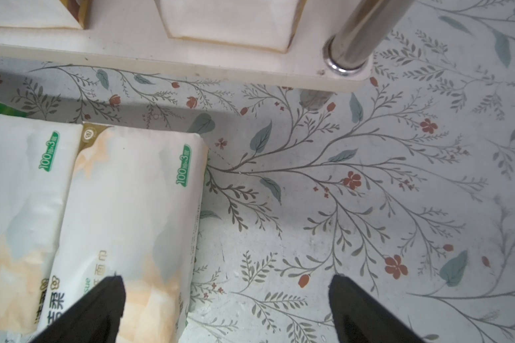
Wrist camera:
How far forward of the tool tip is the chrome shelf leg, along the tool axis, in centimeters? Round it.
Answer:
8 centimeters
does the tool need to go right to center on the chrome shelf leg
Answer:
yes
